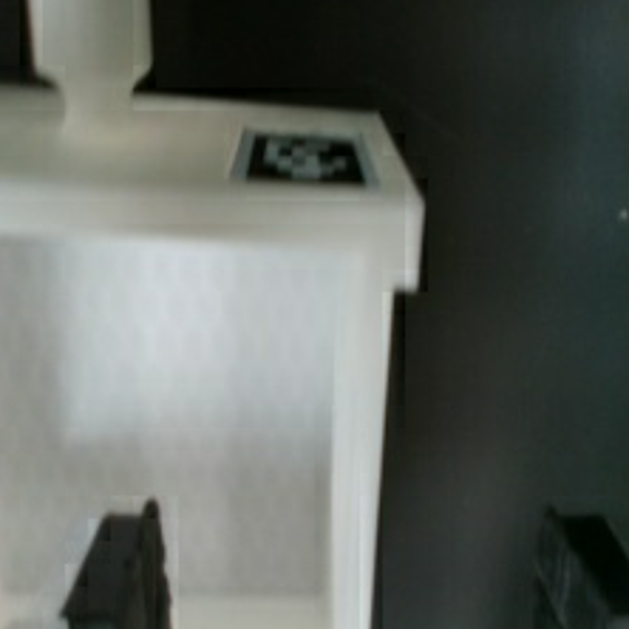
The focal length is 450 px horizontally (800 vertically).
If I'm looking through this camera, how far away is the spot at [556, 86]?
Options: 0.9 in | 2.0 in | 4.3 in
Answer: 4.3 in
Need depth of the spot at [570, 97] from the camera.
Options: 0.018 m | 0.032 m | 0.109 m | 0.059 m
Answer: 0.109 m
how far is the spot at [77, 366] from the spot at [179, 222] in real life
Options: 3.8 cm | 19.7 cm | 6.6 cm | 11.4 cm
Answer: 6.6 cm
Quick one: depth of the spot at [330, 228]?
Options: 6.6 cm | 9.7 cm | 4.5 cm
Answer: 6.6 cm
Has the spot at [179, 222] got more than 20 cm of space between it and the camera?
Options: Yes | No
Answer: No
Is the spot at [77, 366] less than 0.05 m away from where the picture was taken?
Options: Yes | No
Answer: No
